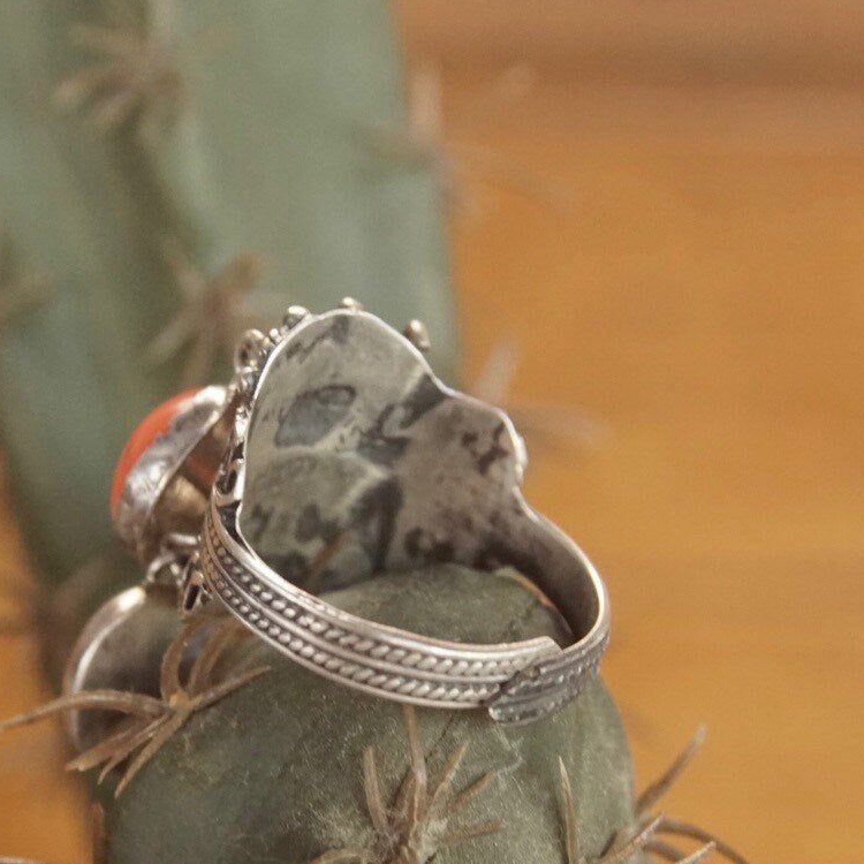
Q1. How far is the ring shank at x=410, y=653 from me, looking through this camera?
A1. Approx. 11.2 centimetres

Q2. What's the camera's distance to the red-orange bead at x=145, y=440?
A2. Approx. 12.3 centimetres

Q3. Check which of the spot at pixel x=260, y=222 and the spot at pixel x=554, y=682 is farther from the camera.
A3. The spot at pixel x=260, y=222

